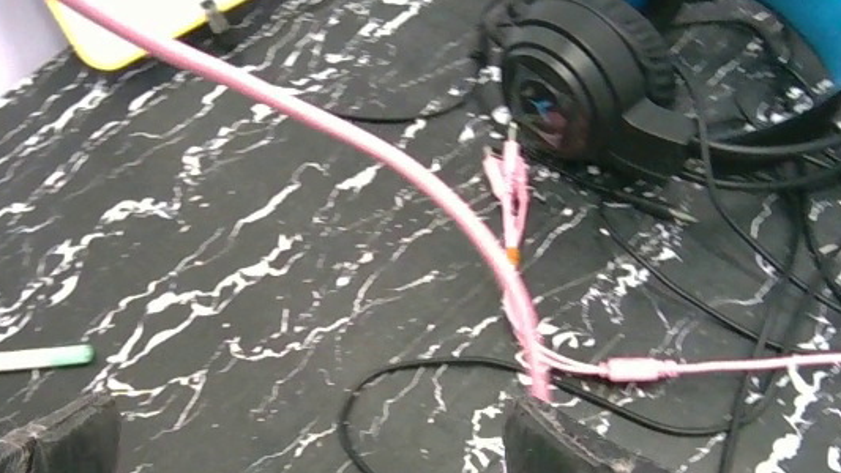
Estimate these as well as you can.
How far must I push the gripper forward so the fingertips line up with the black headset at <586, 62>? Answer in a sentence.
The remaining forward travel before the fingers are even with the black headset at <586, 62> is 25.9 cm.

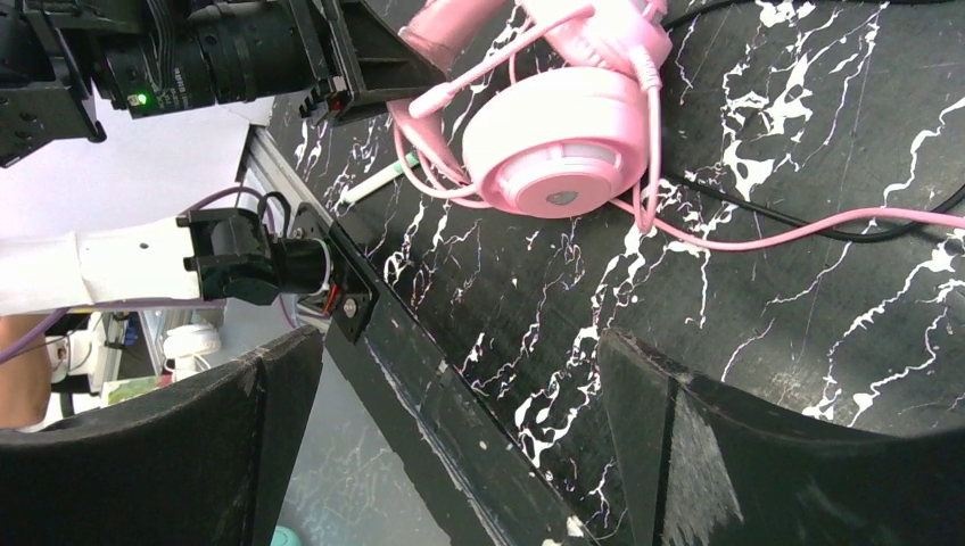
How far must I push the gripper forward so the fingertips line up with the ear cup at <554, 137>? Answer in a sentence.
The remaining forward travel before the fingers are even with the ear cup at <554, 137> is 11.8 cm.

